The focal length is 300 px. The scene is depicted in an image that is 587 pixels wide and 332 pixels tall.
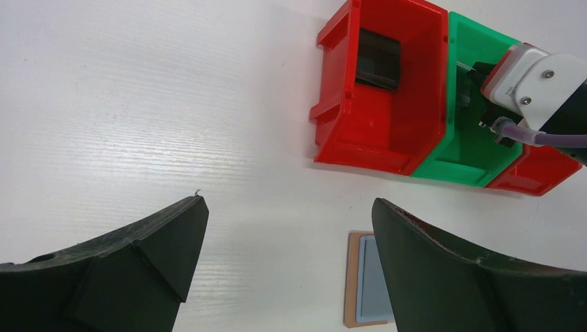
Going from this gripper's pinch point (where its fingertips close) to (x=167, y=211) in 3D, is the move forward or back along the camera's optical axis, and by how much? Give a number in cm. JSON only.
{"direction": "back", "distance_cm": 3.3}

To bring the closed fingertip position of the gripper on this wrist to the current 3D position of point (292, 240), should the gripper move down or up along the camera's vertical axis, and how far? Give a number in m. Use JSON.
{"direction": "down", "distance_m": 0.058}

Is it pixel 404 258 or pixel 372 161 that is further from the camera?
pixel 372 161

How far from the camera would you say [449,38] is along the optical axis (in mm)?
318

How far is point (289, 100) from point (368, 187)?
0.137 metres

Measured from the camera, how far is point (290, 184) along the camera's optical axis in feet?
1.052

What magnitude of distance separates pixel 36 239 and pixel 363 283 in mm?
309

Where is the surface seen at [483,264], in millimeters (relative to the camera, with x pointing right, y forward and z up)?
(42, 67, -21)

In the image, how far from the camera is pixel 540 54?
19.8 centimetres

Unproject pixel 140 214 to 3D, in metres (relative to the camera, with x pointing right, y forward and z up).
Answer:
(-0.139, 0.265, -0.040)

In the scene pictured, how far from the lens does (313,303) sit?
32.0cm

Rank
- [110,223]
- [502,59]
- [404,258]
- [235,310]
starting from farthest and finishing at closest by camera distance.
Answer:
[235,310] > [110,223] > [502,59] > [404,258]

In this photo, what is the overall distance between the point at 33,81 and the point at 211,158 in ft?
0.504

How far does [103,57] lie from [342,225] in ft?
0.938

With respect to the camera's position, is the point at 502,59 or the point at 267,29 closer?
the point at 502,59

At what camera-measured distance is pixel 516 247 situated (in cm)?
44.8

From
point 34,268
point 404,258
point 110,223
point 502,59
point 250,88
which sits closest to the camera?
point 34,268

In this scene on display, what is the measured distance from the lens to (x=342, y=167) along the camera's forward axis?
0.346 metres

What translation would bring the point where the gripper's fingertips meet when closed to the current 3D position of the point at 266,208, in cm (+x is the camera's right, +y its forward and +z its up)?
(-2.7, 15.9, -2.4)

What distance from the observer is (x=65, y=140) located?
24.8 cm

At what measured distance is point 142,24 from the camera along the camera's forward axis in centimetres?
27.6

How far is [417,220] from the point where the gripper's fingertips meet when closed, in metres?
0.064

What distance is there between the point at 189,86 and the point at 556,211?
590 millimetres

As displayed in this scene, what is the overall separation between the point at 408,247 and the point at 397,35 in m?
0.330

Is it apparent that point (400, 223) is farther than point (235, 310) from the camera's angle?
No

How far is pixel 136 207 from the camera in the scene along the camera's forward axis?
26.4cm

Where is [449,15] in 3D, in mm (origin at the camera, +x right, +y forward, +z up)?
(163, 320, 166)
